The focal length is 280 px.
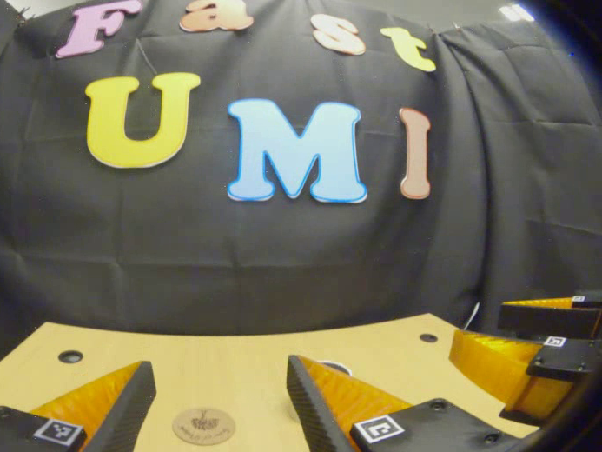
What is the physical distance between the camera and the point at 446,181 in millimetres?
998

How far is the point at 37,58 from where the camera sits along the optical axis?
0.462m

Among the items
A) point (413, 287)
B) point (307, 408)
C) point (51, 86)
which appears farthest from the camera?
point (413, 287)

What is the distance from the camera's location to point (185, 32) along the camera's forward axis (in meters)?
0.659

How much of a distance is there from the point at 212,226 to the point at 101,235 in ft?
1.079

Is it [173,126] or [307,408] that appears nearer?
[307,408]

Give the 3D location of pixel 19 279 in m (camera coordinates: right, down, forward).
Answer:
(-0.860, 0.191, 0.519)

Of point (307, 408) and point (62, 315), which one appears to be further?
point (62, 315)

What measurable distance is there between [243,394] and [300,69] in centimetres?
102.7

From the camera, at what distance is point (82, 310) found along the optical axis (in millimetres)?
611

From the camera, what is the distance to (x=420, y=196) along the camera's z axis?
0.924 meters

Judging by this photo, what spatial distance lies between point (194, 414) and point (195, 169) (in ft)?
2.218

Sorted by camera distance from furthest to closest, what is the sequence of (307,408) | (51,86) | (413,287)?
1. (413,287)
2. (51,86)
3. (307,408)

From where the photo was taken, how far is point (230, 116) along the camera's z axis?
0.740 metres

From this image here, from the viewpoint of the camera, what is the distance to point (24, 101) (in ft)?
1.555

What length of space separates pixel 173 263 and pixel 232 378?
1.353 ft

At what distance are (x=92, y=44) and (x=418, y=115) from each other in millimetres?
1177

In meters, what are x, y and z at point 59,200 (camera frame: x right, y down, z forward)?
(-0.677, -0.097, 0.573)

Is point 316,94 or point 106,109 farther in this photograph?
point 316,94

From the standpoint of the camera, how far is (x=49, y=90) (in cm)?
51.0

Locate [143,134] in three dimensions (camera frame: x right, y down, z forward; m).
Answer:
(-0.430, -0.312, 0.667)

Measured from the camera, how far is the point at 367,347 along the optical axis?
0.634 m

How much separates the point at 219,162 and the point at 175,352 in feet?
1.902
